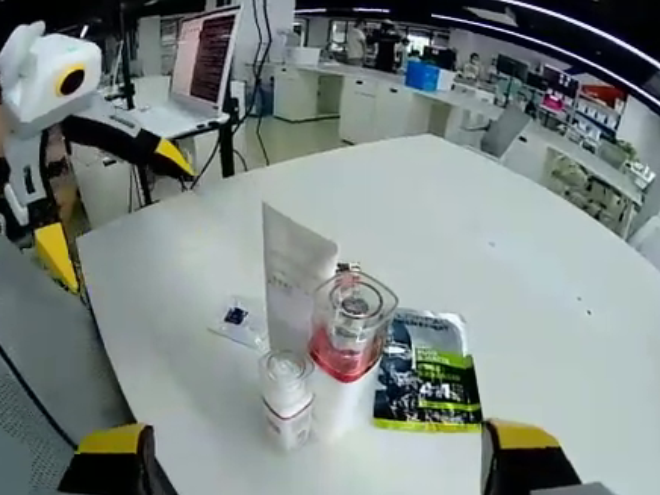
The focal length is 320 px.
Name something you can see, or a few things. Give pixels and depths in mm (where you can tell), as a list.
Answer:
- small clear sachet [238,318]
- white tube [292,274]: 185 mm
- small white bottle [286,392]: 169 mm
- red collar [347,333]: 162 mm
- green-black sachet [426,376]: 299 mm

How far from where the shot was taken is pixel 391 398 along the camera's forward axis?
27.8 cm

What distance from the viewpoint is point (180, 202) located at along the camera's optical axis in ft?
1.805

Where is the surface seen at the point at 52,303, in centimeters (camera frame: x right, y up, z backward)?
(-32.0, -5.3, -26.0)

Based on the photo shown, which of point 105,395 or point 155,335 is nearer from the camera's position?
point 105,395

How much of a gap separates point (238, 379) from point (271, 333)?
0.099m

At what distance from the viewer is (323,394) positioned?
186 mm

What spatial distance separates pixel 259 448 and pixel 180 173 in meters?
0.252

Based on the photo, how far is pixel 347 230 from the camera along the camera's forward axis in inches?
20.07

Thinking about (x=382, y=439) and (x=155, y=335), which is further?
(x=155, y=335)

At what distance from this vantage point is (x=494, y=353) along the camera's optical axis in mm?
333

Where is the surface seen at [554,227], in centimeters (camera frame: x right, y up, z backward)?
(54.8, 6.5, -64.0)

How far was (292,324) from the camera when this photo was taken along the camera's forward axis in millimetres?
202

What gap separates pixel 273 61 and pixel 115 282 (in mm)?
3767

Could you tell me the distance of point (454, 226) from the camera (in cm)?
56.5

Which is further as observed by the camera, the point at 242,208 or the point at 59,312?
the point at 242,208

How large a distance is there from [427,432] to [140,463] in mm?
263

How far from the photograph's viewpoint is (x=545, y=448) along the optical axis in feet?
0.213
